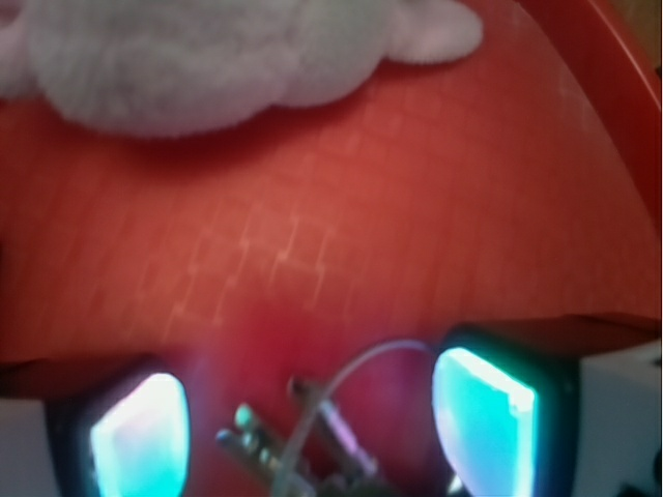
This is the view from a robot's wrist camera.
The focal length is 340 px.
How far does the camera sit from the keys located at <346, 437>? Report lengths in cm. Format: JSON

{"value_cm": 6.8}

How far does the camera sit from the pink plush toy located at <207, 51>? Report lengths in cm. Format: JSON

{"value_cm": 4.8}

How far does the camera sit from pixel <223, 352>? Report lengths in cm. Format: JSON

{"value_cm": 6.6}

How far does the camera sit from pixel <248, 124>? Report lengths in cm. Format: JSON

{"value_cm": 7.3}

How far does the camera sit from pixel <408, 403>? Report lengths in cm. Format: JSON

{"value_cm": 7.1}

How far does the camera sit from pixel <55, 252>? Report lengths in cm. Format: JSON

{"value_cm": 6.4}

